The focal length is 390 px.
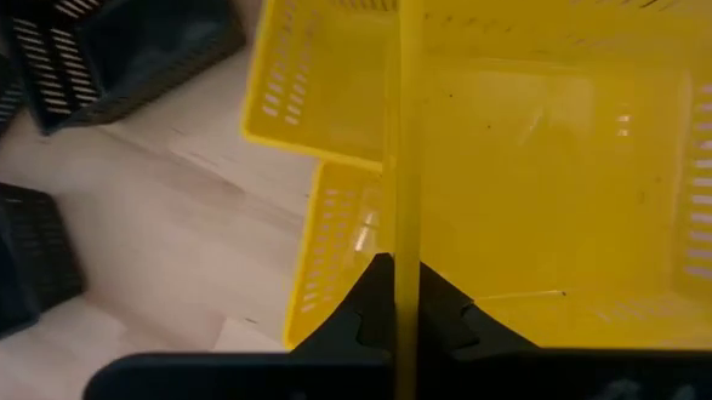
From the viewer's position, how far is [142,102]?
28.3cm

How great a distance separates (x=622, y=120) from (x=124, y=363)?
25.2 centimetres

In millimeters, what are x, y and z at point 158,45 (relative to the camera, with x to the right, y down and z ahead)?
(-148, -116, 293)

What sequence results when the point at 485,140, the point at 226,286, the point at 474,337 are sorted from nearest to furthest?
the point at 474,337
the point at 485,140
the point at 226,286

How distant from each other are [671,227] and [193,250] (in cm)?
31.2

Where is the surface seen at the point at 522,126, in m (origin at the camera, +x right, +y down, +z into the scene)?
(0.088, -0.039, 0.207)

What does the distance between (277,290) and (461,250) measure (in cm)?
13.9

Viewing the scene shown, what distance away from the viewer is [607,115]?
8.37 inches

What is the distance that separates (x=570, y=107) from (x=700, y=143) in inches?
2.97

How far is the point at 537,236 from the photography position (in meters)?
0.21

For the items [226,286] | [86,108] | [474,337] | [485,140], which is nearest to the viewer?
[474,337]

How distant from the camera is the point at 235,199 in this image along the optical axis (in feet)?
0.93

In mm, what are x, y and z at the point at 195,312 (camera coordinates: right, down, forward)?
(-120, 84, 294)

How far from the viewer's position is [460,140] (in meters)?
0.20

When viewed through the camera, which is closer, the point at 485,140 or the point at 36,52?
the point at 485,140

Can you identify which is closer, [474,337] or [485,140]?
[474,337]

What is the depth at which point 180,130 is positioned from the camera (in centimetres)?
29.3

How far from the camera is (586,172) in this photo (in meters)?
0.21

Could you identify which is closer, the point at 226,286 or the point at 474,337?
the point at 474,337

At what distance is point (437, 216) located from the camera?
0.20 metres

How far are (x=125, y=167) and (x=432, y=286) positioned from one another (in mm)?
299

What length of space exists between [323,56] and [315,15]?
25 millimetres

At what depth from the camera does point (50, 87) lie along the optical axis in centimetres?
27.0
